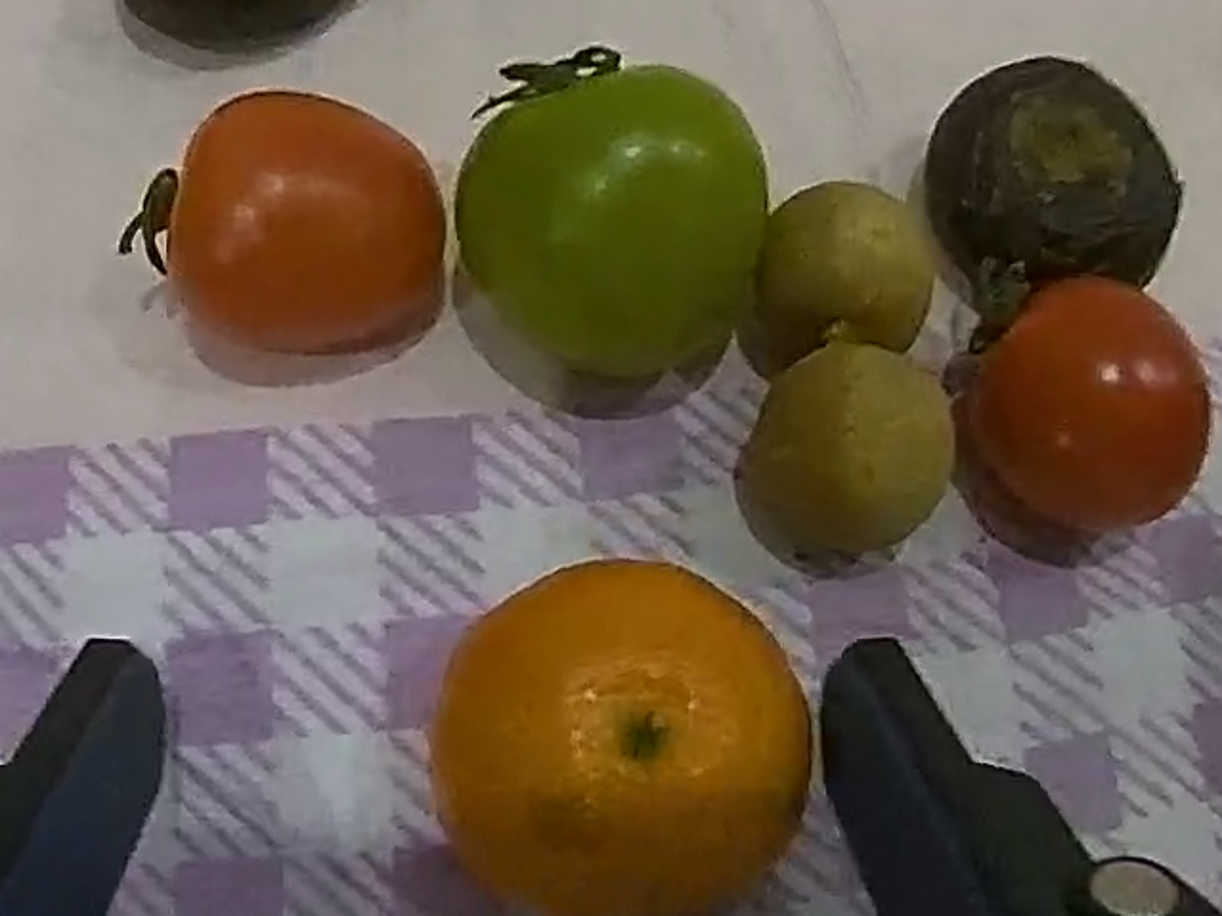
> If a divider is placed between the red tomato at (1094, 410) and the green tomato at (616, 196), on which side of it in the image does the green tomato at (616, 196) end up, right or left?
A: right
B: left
B
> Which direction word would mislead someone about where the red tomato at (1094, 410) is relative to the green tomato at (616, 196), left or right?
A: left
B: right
A
